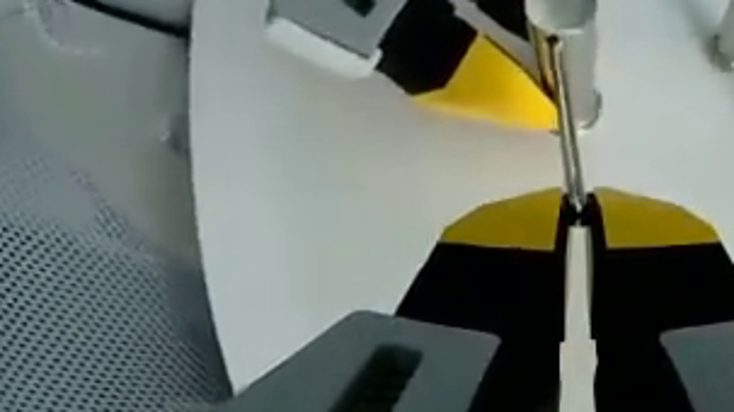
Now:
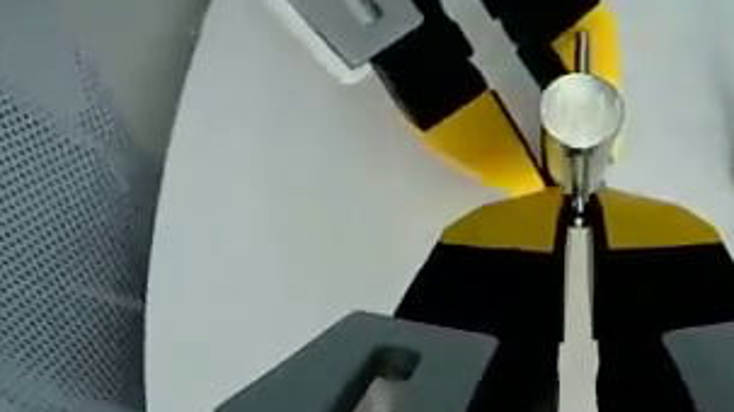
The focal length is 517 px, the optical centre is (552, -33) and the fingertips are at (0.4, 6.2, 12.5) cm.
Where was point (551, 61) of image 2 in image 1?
out of view
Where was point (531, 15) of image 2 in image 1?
out of view
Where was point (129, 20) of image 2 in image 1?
[118, 112]
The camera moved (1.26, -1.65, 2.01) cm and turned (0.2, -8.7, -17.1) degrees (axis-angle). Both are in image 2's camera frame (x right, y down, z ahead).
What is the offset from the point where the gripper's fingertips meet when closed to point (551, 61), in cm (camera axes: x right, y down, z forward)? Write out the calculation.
Match in image 1: out of view, so can't triangulate
Depth by eye ≈ 14.1 cm
Right of the camera = (x − centre x) × depth ÷ focal length = (551 − 552) × 14.1 ÷ 517 = 0.0 cm
Down from the camera = (y − centre y) × depth ÷ focal length = (61 − (-33)) × 14.1 ÷ 517 = 2.6 cm
Offset = (right, down, depth) − fingertips = (0.0, 2.6, 14.1) − (0.4, 6.2, 12.5) = (-0.4, -3.6, 1.6) cm
Would the fingertips close on that exact spot? no
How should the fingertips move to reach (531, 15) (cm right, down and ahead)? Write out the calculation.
Match in image 1: out of view, so can't triangulate
Depth by eye ≈ 13.8 cm
Right of the camera = (x − centre x) × depth ÷ focal length = (531 − 552) × 13.8 ÷ 517 = -0.6 cm
Down from the camera = (y − centre y) × depth ÷ focal length = (15 − (-33)) × 13.8 ÷ 517 = 1.3 cm
Offset = (right, down, depth) − fingertips = (-0.6, 1.3, 13.8) − (0.4, 6.2, 12.5) = (-1.0, -4.9, 1.3) cm
Would the fingertips close on that exact spot? no
